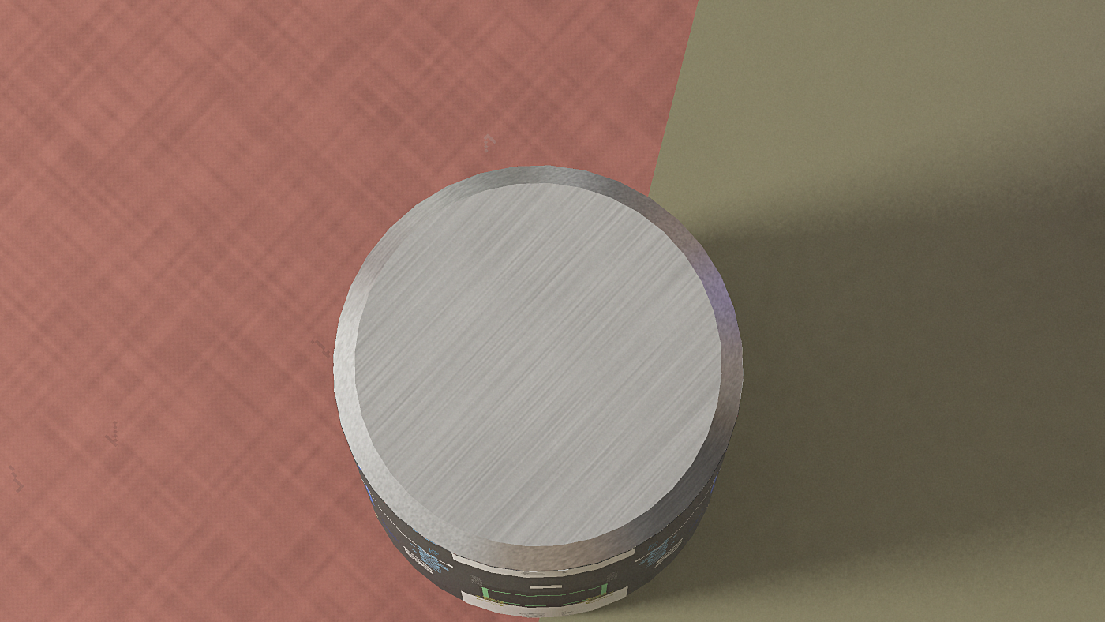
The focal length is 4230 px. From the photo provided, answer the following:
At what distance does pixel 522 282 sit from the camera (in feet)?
2.498

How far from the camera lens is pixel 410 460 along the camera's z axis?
2.482 ft

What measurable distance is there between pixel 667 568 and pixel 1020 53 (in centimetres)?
13.1

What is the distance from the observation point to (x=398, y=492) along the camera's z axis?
757mm

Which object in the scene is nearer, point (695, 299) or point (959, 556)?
point (695, 299)

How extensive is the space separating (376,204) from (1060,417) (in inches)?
5.82

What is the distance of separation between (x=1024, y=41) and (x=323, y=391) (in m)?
0.163

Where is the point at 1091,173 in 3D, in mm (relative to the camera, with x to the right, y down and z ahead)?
(112, -29, 876)

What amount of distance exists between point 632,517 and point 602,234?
0.052 m

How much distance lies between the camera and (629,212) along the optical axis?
2.504 feet

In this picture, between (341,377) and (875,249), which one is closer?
(341,377)

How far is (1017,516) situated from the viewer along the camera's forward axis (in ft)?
2.839

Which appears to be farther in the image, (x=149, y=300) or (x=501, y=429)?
(x=149, y=300)

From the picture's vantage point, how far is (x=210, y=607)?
2.833ft

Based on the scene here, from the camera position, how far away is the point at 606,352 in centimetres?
75.9

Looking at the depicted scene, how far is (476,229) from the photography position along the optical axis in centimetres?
76.3

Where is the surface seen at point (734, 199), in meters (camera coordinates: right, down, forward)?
(0.038, -0.023, 0.876)

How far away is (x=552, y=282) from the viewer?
0.761m

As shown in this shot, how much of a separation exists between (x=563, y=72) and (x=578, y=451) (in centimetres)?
14.5

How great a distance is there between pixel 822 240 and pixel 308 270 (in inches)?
4.19

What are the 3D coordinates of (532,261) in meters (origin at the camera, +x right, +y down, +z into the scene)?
(-0.004, -0.009, 0.762)
